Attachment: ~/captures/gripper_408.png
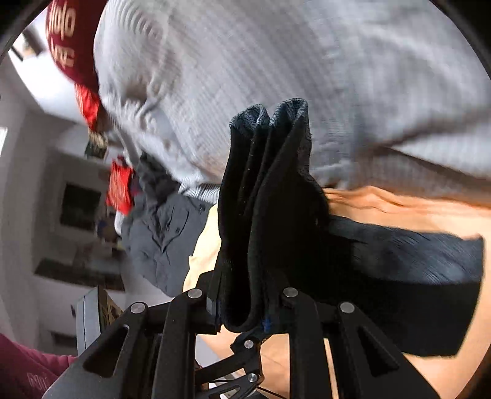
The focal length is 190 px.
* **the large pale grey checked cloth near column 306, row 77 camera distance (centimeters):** 15.9
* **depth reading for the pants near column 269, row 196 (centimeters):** 9.5
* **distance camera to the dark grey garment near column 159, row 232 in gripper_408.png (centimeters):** 74.2
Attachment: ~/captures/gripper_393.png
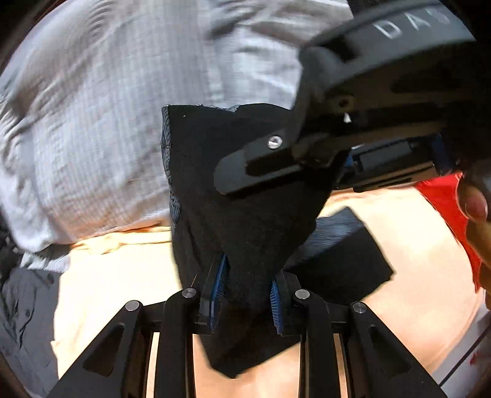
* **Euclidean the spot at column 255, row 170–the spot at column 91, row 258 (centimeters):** 41.7
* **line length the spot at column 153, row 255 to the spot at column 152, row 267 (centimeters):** 2.4
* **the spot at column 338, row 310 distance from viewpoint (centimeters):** 6.4
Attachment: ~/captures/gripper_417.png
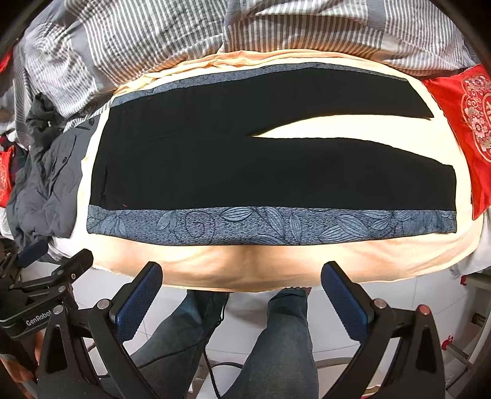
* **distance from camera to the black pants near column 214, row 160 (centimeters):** 28.8
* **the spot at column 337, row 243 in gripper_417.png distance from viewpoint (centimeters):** 23.9
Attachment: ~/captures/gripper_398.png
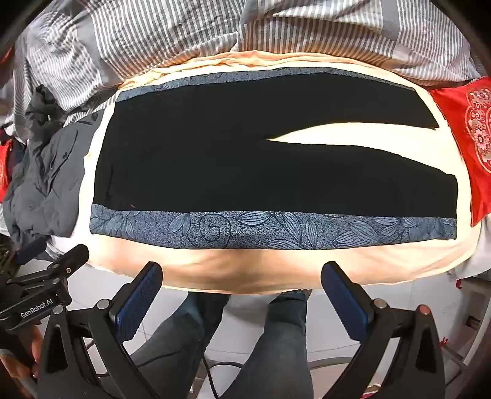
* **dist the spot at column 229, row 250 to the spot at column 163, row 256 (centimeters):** 11.3
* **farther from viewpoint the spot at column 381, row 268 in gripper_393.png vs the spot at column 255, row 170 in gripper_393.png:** spot at column 381, row 268 in gripper_393.png
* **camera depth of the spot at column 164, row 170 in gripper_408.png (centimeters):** 71.3
